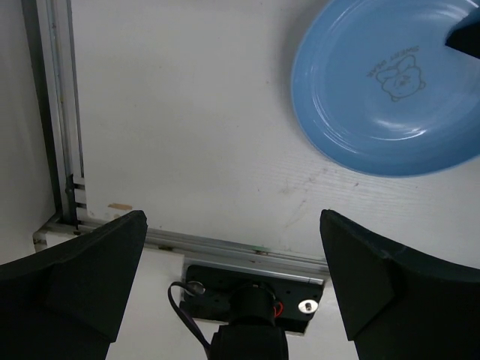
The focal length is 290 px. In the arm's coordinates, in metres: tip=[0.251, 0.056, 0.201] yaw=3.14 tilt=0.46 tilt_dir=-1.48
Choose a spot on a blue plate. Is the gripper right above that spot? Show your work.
Blue plate: pixel (387, 97)
Spot straight below the gripper: (245, 127)
Error right in the picture ≈ 0.146 m
Error up in the picture ≈ 0.032 m
Picture right, in the arm's axes = (cos(yaw), sin(yaw)) = (cos(3.14), sin(3.14)) = (-1.000, 0.002)
Picture up, in the arm's axes = (-sin(yaw), cos(yaw)) = (-0.002, -1.000)
Move = error right × picture right + error up × picture up = 0.146 × (-1.000, 0.002) + 0.032 × (-0.002, -1.000) = (-0.146, -0.032) m
New position = tip + move = (0.251, 0.056) + (-0.146, -0.032) = (0.105, 0.024) m
Distance to move = √((-0.146)² + (-0.032)²) = 0.149 m
Lined up (within 0.02 m)? 0.149 ≥ 0.02, so no
